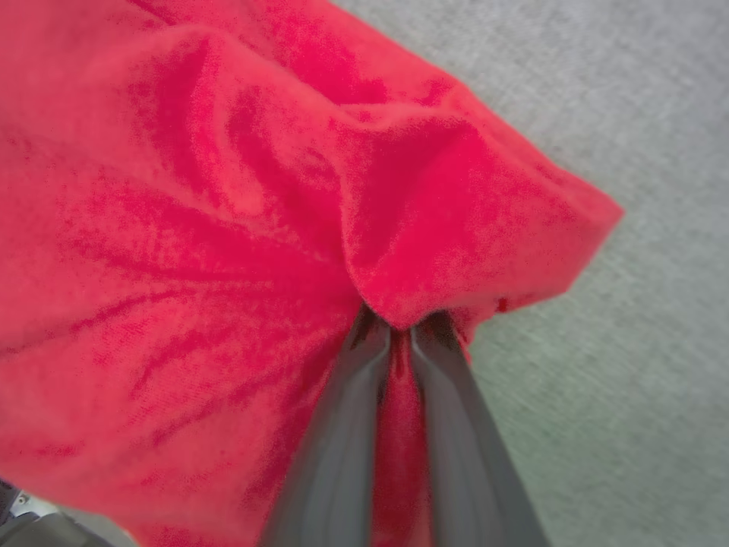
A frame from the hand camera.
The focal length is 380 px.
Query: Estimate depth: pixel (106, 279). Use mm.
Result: 104 mm
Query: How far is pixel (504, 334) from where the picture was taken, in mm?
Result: 100 mm
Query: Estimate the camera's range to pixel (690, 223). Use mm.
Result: 92 mm
